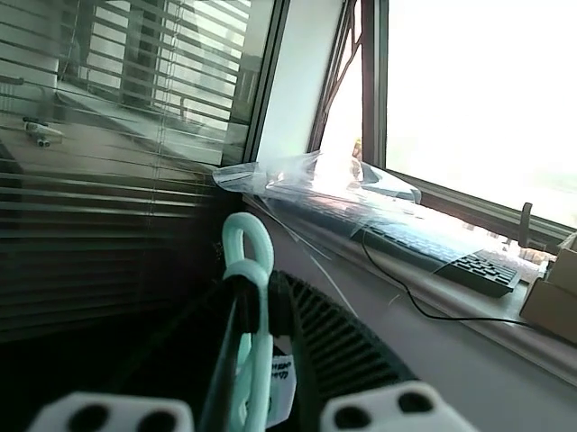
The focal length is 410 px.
| the cardboard box at pixel (551, 301) depth estimate | 442 millimeters |
| nearer to lens (the black keyboard at pixel (443, 254) / point (527, 157)) | The black keyboard at pixel (443, 254) |
| point (427, 147) observed depth | 964 millimeters |
| direct distance the cardboard box at pixel (551, 301)–the black keyboard at pixel (443, 254) | 156 millimeters |
| point (308, 225) to point (425, 289) depth separation | 131 millimeters |
| point (67, 385) distance from lens | 583 millimeters |
| point (20, 36) ↔ point (308, 225) distance | 478 millimeters |
